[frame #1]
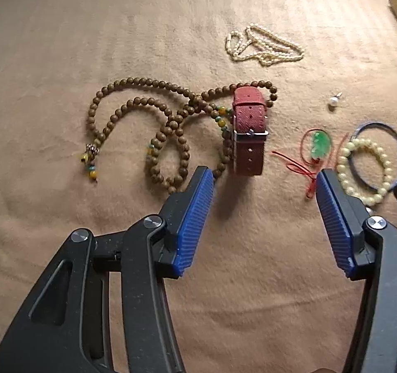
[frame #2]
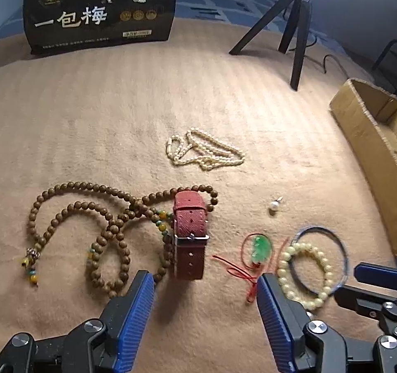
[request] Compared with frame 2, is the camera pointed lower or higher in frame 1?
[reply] Lower.
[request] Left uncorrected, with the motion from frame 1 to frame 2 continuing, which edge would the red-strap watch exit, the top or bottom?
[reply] Bottom.
